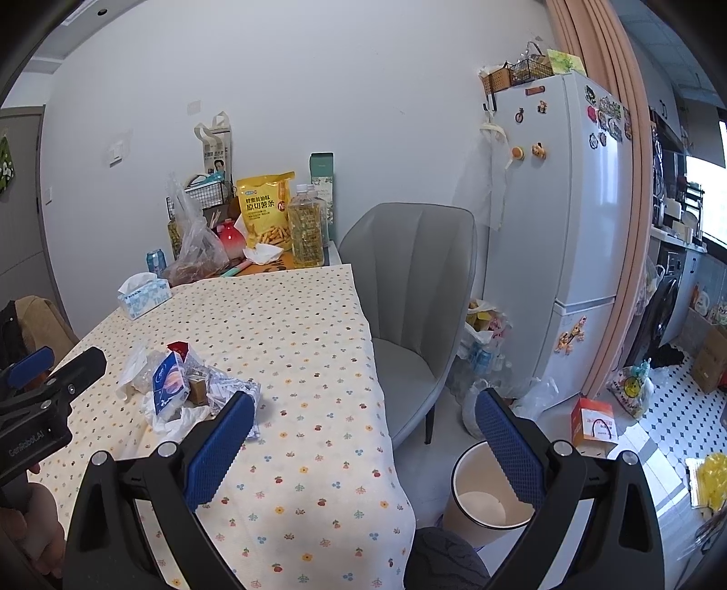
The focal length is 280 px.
estimated depth of the grey chair at <409, 295> (cm): 87.1
estimated depth of the spot at <218, 233> (cm): 86.0
estimated depth of the fridge at <573, 227> (cm): 69.7
estimated depth of the round bin at <482, 504> (cm): 59.5
estimated depth of the spot at <524, 199> (cm): 89.9
estimated depth of the spot at <321, 368> (cm): 36.0
the spot at <380, 233> vs the spot at <488, 502> depth delta (cm): 30.3
